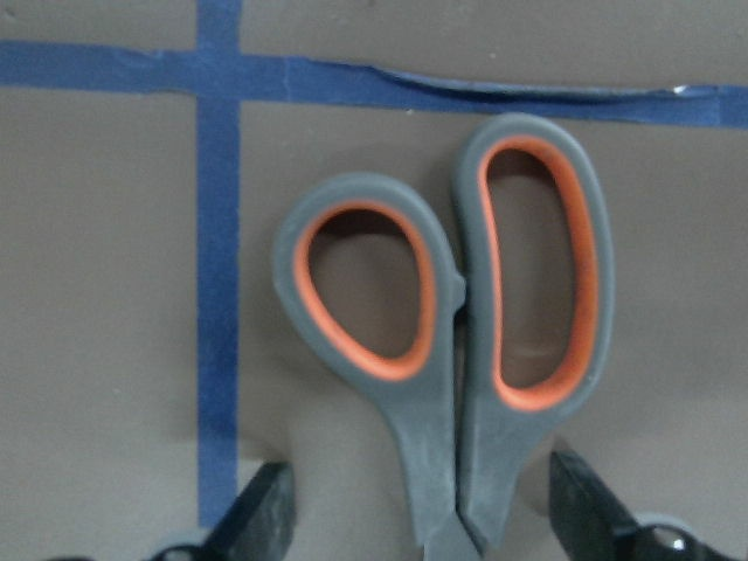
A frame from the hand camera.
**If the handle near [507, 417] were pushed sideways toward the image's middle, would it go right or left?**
Left

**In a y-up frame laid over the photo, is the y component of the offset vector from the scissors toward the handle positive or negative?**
Positive

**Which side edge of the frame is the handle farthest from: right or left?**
Left

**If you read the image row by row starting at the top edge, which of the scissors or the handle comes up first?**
The handle

